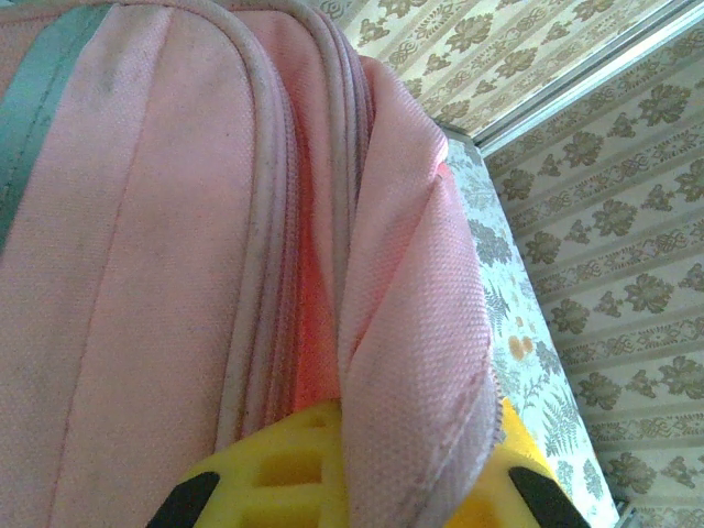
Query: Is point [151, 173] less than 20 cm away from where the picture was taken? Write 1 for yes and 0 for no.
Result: 1
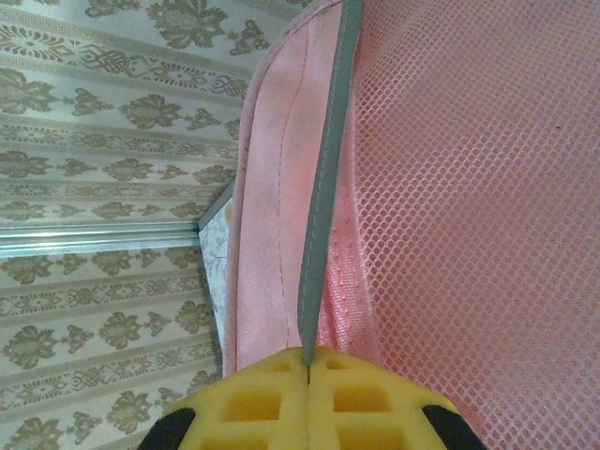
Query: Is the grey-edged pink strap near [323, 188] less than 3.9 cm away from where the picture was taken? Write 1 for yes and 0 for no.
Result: 0
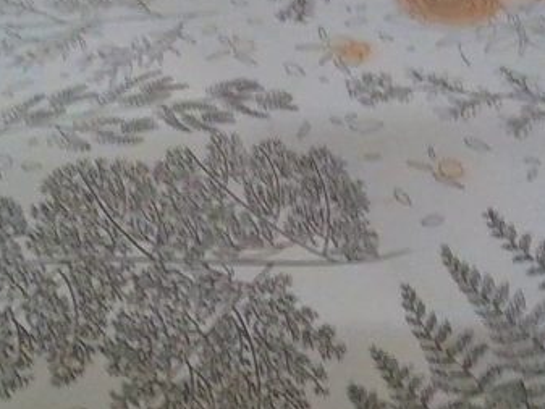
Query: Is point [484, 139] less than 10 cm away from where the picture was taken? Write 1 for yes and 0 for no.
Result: 0
